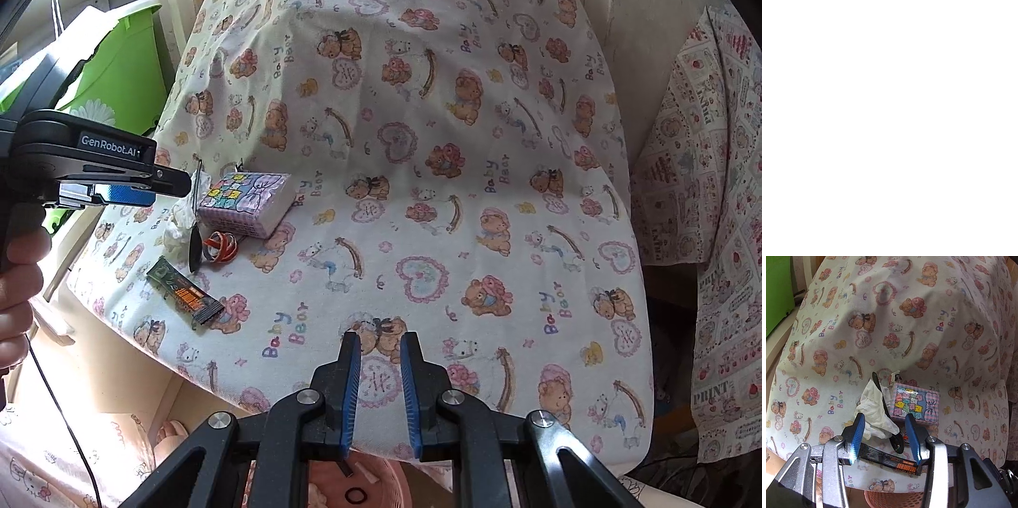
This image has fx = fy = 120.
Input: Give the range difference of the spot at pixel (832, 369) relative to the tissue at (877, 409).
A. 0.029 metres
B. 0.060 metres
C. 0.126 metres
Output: A
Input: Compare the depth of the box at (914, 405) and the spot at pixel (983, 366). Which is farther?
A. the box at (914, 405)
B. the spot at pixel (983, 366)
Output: B
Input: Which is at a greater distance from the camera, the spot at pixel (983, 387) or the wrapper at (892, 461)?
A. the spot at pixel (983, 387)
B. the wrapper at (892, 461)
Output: A
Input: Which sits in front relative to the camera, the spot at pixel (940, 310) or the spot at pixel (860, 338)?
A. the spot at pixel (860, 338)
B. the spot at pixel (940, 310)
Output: B
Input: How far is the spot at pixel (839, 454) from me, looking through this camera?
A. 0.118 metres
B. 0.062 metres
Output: B
